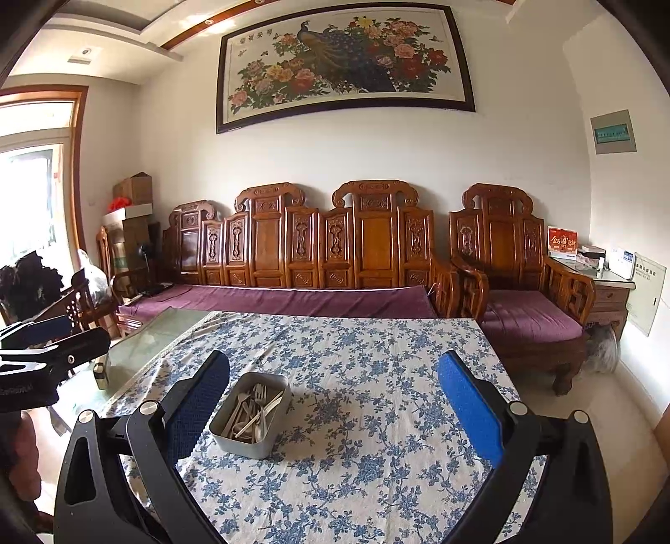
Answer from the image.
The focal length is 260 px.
The distance from the camera to the surface at <159, 186> comes out to 1.80 metres.
From the lens, the surface at <271, 351> is about 0.75 metres away.
From where the picture was taken, the surface at <227, 141> is about 1.59 metres away.
From where the picture was taken, the surface at <438, 111> is about 1.27 metres away.
